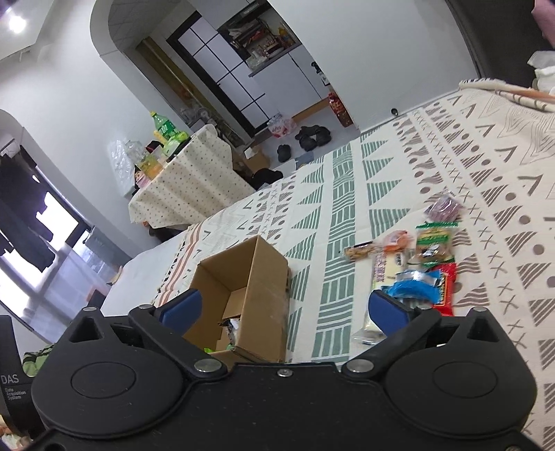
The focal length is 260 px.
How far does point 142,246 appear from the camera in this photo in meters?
1.70

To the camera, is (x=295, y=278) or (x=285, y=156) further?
(x=285, y=156)

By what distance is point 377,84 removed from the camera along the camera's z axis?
126.9cm

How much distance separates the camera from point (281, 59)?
2212 mm

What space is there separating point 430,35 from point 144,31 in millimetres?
3162

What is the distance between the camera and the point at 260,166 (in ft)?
7.15

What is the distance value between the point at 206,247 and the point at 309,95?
228.7 centimetres

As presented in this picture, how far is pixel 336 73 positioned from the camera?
4.166 feet

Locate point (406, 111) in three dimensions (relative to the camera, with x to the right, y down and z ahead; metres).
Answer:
(0.738, -0.710, 1.336)

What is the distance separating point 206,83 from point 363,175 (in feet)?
10.56

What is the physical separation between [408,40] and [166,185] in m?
1.45

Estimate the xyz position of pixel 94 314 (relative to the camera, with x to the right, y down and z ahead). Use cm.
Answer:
(-6.9, 3.1, 7.1)

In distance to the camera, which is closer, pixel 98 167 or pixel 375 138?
pixel 375 138

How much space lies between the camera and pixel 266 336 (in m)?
0.30

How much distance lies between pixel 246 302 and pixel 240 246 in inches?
5.28

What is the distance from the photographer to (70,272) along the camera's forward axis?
81.66 inches

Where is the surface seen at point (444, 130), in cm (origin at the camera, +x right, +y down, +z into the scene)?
(31.8, -19.5, 41.7)

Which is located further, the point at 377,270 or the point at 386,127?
the point at 386,127

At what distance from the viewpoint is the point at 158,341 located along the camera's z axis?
64 mm

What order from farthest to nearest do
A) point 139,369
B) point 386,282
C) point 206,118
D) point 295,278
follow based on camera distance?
point 206,118 → point 295,278 → point 386,282 → point 139,369

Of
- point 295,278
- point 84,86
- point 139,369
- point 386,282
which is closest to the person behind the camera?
point 139,369

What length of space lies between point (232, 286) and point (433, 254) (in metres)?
0.36

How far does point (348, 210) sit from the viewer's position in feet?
1.53
